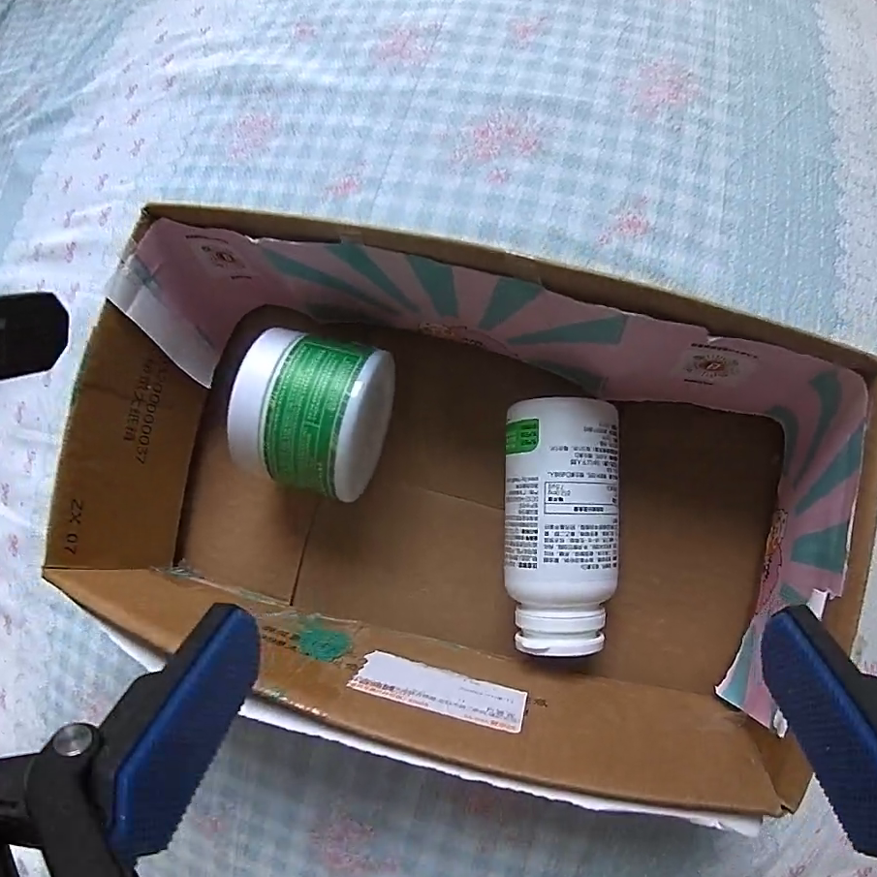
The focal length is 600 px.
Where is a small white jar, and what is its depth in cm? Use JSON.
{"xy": [309, 412], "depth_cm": 22.7}
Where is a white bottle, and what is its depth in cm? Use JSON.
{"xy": [562, 442], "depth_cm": 23.9}
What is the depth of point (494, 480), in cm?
28.2
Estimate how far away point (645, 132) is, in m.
0.302
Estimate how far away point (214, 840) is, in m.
0.261
